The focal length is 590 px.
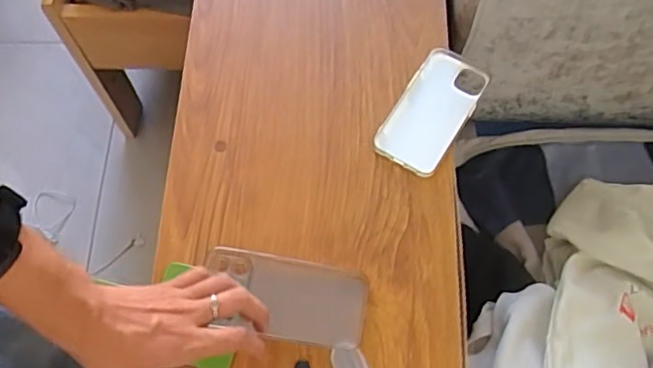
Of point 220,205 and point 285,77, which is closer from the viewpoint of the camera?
point 220,205

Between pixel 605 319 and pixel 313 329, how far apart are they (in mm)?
312

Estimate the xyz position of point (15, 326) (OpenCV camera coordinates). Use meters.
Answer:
(-0.344, 0.158, 0.645)

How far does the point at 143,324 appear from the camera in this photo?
436mm

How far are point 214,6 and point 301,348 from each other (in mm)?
433

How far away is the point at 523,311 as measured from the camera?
656 millimetres

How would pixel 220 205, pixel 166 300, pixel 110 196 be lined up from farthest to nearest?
pixel 110 196 → pixel 220 205 → pixel 166 300

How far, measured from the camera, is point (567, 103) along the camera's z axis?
81.7 centimetres

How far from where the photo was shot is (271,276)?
1.874 ft

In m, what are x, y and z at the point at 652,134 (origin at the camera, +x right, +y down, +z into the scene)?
(0.441, -0.066, 0.812)

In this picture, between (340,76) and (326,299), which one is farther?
(340,76)

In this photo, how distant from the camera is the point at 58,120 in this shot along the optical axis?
1.593 meters

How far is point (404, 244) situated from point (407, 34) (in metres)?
0.252

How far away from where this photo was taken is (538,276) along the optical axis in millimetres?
704

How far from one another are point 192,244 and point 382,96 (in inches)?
10.18

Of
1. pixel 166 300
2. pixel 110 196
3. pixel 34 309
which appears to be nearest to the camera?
pixel 34 309

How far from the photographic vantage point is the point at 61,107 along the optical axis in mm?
1579

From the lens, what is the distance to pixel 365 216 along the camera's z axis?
0.604 m

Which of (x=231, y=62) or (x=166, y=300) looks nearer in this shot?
(x=166, y=300)

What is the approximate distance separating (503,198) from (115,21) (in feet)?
2.218

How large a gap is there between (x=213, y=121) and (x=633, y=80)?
520 mm

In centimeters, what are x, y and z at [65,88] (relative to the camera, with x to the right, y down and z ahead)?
(-69.0, -25.3, 155.2)

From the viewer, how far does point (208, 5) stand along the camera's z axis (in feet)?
2.402
